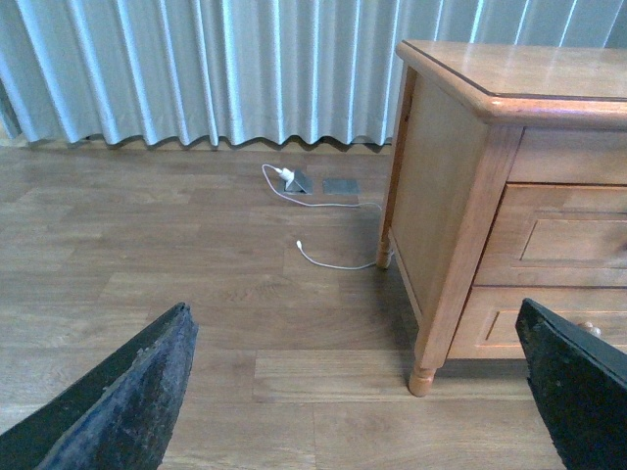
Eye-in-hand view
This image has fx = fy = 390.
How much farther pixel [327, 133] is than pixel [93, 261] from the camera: 0.7 metres.
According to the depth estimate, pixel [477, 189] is 0.4 metres from the camera.
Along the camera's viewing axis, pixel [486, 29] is 1.4 metres out.
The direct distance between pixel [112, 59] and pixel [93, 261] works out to 0.8 metres.
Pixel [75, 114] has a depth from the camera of 1.5 metres.
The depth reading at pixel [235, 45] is 1.4 metres.
